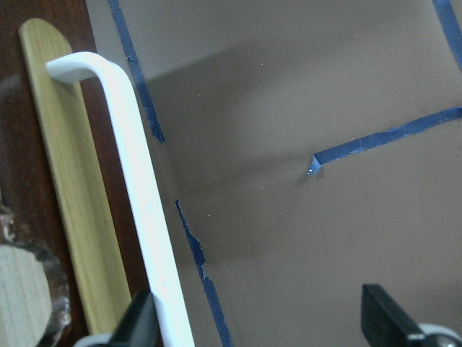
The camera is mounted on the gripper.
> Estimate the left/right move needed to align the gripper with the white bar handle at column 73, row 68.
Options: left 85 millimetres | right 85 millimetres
left 85 millimetres
